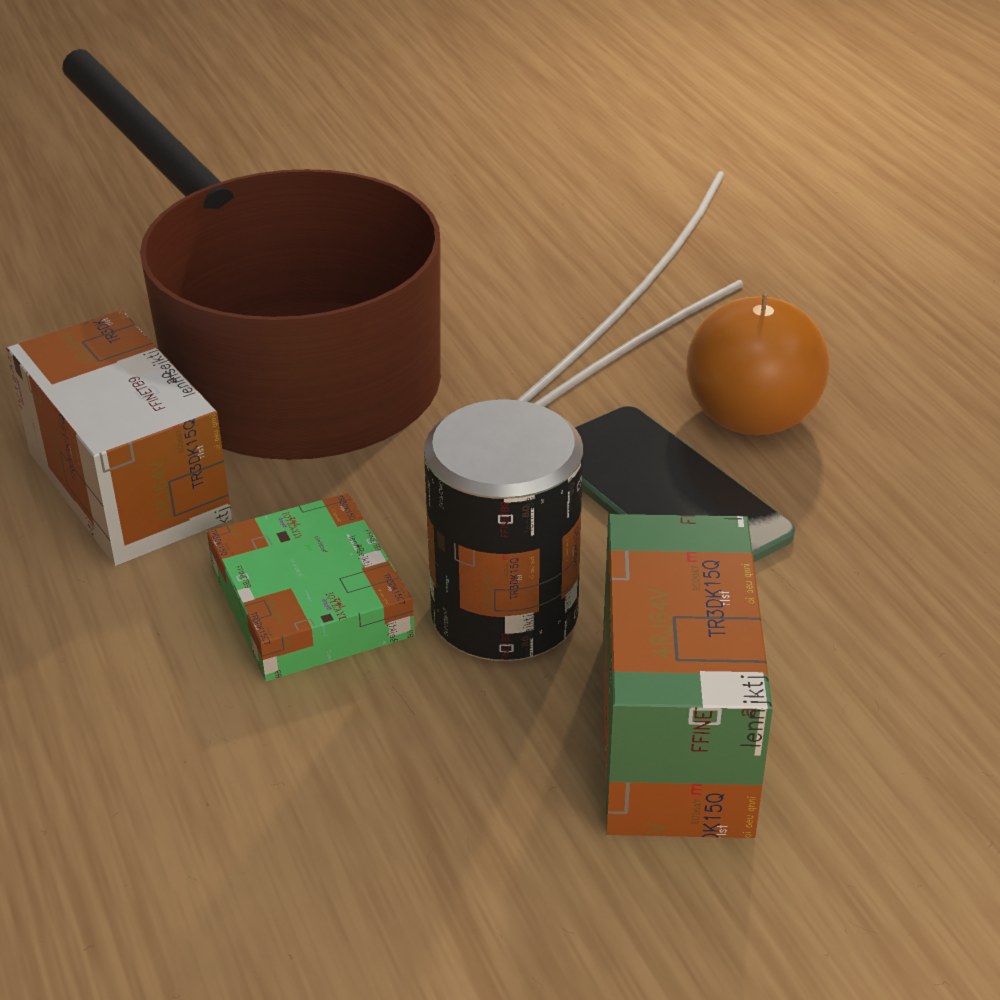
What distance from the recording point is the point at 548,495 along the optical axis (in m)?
0.757

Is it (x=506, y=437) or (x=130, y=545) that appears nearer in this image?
(x=506, y=437)

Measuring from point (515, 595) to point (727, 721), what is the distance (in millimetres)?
140

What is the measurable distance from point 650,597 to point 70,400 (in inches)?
13.10

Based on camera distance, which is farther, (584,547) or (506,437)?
(584,547)

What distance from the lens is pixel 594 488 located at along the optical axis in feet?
2.993

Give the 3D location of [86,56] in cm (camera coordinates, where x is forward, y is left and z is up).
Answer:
(108.1, 26.7, 28.7)

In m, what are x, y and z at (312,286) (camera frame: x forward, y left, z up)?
(1.065, 0.119, 0.136)

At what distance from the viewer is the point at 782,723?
2.576 feet

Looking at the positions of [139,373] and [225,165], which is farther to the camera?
[225,165]

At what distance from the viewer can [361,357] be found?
3.007 ft

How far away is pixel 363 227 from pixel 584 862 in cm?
46.4

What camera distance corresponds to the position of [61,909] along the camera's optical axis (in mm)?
704

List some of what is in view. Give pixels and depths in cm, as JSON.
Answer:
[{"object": "phone", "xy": [668, 478], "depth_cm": 91.8}]

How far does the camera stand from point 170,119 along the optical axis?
1287 millimetres

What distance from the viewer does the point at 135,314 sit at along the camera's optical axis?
106.9 cm

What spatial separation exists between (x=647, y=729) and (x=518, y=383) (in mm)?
359

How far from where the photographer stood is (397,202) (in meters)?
1.003
